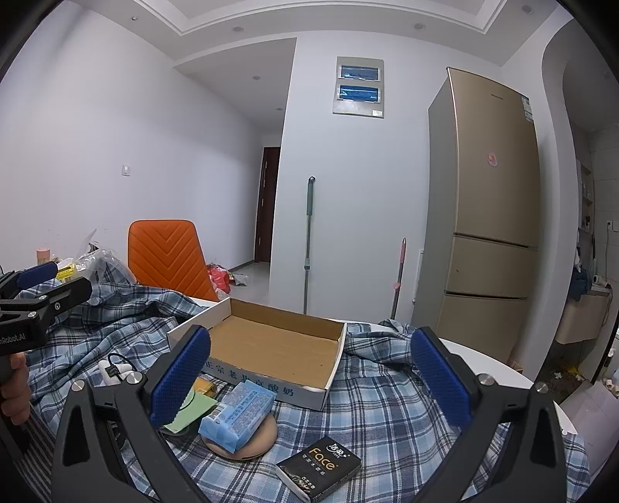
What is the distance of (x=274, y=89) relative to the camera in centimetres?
229.9

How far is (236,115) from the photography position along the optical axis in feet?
9.577

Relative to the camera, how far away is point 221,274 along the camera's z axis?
250.4 centimetres

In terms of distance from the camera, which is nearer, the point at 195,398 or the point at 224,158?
the point at 195,398

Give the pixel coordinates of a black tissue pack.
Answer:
[318,466]

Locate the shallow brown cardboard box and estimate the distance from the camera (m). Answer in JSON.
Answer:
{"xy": [270, 348], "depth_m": 0.373}

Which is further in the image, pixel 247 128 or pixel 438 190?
pixel 247 128

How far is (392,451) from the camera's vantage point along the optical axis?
0.580ft

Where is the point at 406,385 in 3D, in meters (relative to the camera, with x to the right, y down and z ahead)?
(0.145, 0.187, 0.296)

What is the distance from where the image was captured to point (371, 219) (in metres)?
1.381

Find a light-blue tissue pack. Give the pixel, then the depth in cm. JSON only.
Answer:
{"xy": [236, 414], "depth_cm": 17.8}

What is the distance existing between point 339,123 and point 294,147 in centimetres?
32.8

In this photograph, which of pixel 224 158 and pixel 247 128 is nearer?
pixel 224 158

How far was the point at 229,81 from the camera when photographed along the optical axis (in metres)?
2.028

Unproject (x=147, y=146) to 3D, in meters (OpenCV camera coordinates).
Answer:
(-1.422, -0.995, 1.572)

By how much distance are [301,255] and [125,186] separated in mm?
1554

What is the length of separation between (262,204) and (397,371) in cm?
417.9

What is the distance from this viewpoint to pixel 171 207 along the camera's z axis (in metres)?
2.094

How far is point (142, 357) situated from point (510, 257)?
127.8 cm

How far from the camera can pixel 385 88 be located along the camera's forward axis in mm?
1213
